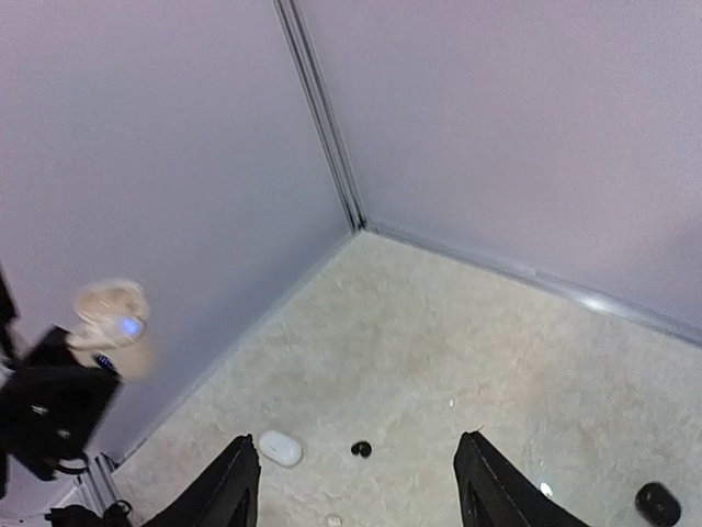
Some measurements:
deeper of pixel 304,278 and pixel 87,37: Pixel 304,278.
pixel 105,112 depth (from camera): 41 cm.
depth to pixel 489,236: 62 cm.
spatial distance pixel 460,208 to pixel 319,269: 30 cm.
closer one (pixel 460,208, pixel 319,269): Pixel 460,208.
